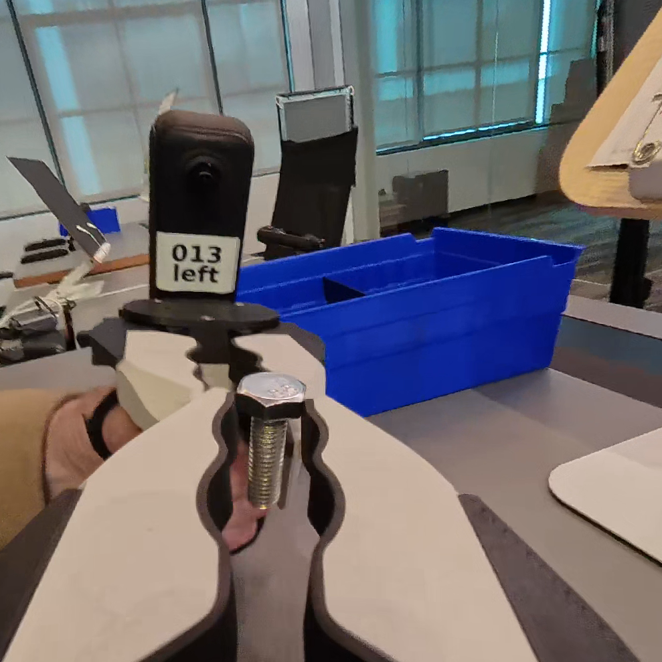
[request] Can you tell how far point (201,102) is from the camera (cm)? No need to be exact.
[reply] approx. 511 cm
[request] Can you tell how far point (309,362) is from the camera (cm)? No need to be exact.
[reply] approx. 20 cm
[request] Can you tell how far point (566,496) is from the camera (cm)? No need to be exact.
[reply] approx. 32 cm
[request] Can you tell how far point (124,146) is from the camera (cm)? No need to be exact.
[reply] approx. 498 cm
